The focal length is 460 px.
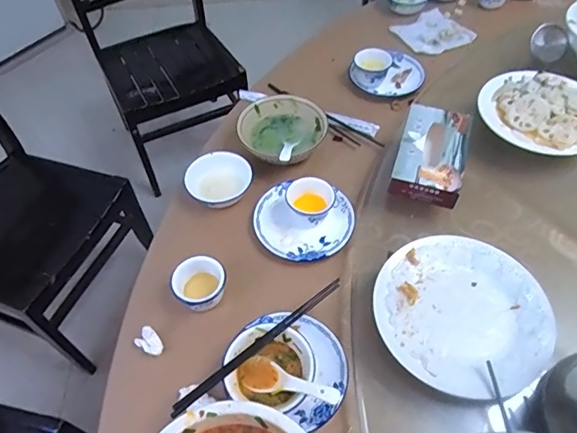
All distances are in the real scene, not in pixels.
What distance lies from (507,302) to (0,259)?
1.324 m

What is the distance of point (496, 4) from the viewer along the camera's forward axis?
1123 millimetres

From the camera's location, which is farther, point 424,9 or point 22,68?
point 22,68

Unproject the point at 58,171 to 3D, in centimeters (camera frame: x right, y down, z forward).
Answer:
(-71.6, -14.2, 142.8)

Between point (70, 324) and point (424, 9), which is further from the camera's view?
point (70, 324)

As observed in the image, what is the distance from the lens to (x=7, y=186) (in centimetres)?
134.5

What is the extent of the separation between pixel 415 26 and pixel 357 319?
2.457 feet

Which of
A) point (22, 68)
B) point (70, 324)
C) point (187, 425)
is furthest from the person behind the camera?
point (22, 68)

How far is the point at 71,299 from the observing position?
1191 mm

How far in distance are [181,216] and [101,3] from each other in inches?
45.46

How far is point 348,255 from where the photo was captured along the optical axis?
2.314 ft

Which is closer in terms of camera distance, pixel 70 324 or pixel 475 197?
pixel 475 197

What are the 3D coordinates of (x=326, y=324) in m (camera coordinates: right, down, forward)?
(0.052, 0.150, 0.637)

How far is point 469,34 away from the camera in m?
1.063

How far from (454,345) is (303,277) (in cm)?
22.9

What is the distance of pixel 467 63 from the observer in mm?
936

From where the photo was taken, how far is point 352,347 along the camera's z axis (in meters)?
0.626

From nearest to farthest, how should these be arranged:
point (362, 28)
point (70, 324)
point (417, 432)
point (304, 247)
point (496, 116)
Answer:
point (417, 432) < point (304, 247) < point (496, 116) < point (362, 28) < point (70, 324)

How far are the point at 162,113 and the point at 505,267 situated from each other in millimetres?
1220

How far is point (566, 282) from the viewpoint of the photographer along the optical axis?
0.697 meters

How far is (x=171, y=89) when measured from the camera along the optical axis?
1736 millimetres

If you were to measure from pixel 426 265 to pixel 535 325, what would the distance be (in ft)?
0.499

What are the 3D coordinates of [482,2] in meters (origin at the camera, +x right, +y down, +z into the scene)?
(0.478, -0.527, 1.127)
